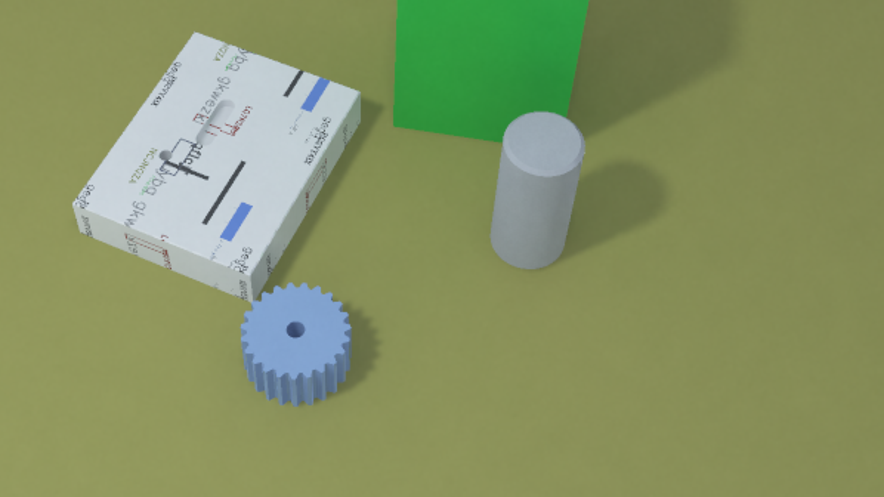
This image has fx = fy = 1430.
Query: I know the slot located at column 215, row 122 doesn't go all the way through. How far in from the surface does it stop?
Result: About 4 mm
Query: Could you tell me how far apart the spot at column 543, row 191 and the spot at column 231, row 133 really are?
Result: About 121 mm
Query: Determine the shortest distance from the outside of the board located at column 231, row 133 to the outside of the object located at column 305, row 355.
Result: About 9 mm
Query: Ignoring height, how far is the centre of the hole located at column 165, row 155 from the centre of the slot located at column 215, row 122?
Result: About 23 mm
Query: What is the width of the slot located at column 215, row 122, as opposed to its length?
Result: About 7 mm
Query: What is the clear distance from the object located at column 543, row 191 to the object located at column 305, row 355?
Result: About 63 mm
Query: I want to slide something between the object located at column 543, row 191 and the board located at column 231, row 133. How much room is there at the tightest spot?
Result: About 64 mm
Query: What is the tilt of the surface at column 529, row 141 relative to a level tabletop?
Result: About 0°
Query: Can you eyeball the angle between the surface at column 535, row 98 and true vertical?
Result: About 0°
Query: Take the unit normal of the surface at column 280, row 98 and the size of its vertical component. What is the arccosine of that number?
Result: About 0°
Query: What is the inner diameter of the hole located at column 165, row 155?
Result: About 5 mm
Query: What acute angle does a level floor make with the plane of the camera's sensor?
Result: About 33°
